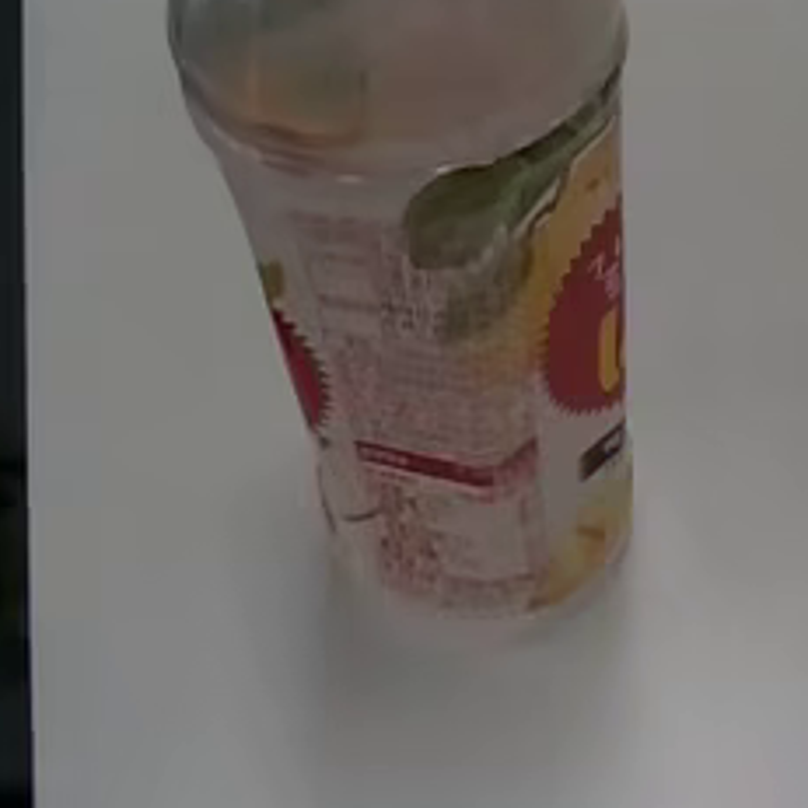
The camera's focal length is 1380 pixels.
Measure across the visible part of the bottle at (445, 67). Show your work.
Physical size ≈ 6.1 cm
Edges: (180, 70), (621, 66)
Size in the image = √((621 − 180)² + (70 − 66)²) = 441 px
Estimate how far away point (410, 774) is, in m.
0.266
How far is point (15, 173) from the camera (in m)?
1.467
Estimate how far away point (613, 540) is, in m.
0.284
